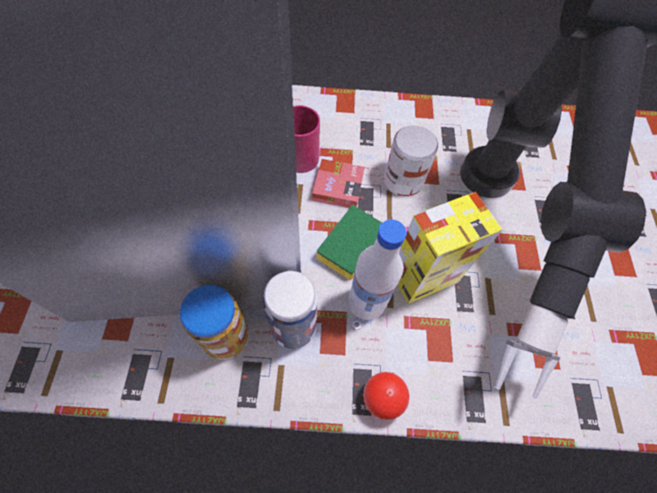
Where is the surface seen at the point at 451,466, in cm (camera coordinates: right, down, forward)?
(35.0, 62.6, 118.2)

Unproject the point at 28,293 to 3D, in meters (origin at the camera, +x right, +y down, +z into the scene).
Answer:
(-0.377, 0.059, 0.521)

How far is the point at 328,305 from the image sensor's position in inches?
25.80

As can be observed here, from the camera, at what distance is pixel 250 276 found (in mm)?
533

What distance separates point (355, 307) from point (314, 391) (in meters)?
0.134

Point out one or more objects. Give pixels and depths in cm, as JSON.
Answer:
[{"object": "bottle", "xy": [378, 272], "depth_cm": 50.7}, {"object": "jar", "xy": [214, 321], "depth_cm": 50.3}, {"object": "box", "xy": [444, 245], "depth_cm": 51.0}]

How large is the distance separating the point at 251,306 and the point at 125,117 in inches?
15.66

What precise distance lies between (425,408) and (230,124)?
0.482m

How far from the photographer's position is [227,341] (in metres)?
0.539

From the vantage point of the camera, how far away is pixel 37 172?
12.59 inches

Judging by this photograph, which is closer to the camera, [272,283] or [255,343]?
[272,283]

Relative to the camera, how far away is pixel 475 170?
0.745 meters

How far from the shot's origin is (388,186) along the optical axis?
2.467 ft

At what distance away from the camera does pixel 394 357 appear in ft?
2.041

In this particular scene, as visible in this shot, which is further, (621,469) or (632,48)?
(621,469)

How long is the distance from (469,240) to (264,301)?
10.33 inches

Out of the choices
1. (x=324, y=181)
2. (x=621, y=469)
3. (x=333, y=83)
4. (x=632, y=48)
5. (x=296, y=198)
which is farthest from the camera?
(x=333, y=83)

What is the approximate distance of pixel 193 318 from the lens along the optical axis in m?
0.504
